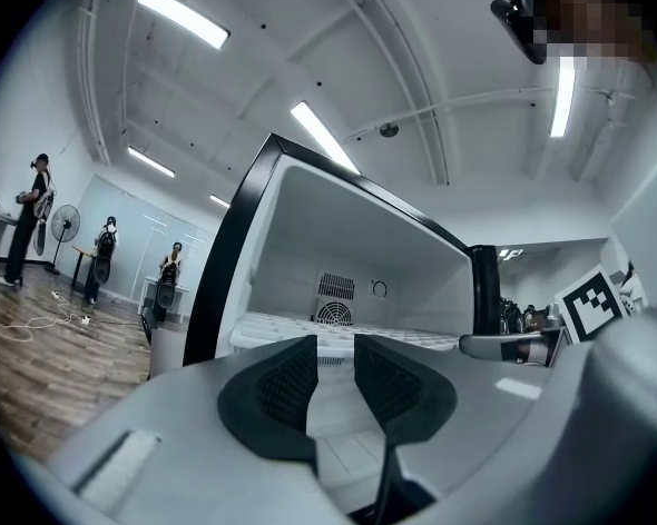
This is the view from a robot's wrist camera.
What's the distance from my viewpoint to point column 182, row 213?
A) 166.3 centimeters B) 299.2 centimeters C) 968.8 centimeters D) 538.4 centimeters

B)

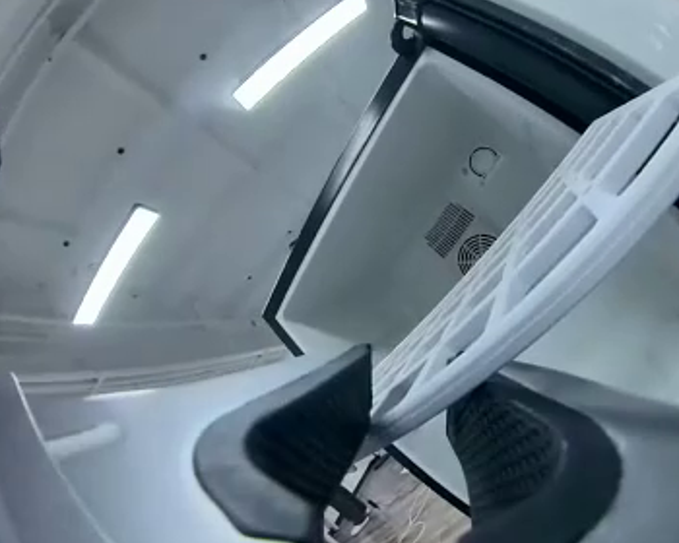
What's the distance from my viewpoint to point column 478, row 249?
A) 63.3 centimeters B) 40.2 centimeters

B)

